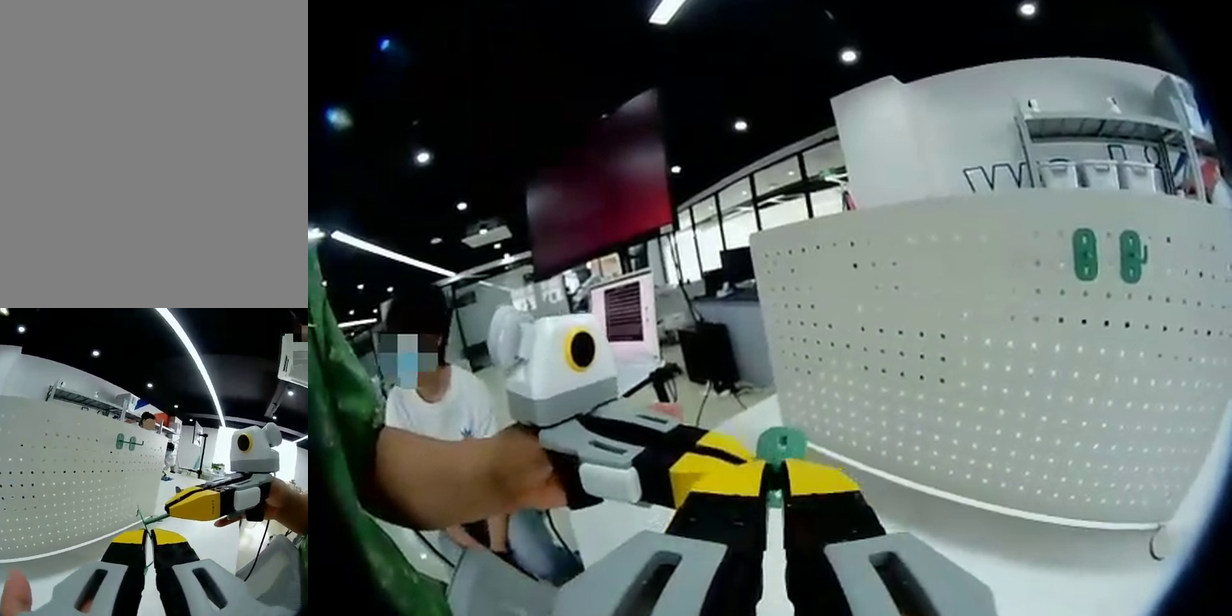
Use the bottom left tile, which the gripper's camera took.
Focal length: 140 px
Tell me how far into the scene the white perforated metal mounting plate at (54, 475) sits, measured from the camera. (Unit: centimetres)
23.0 centimetres
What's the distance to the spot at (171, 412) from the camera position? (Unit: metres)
5.143 metres
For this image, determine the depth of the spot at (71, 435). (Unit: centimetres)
25.1 centimetres
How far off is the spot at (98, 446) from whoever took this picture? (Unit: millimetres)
317 millimetres
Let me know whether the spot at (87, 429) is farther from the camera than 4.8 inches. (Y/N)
Y
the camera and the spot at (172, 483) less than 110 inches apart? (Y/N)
Y
